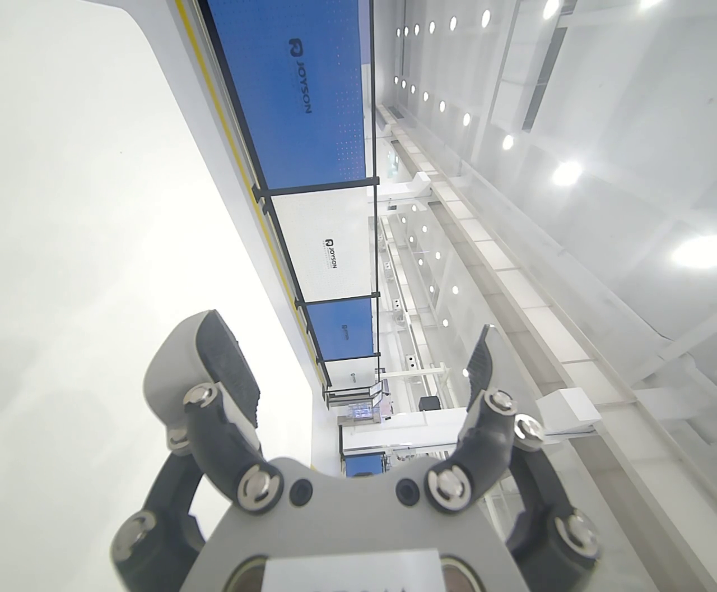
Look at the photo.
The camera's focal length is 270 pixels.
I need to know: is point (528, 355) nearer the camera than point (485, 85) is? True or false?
true

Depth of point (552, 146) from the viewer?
approximately 11.4 feet

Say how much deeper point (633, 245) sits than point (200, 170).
approximately 7.5 feet

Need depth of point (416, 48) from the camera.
approximately 21.4 feet

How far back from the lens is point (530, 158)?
approximately 12.8 feet

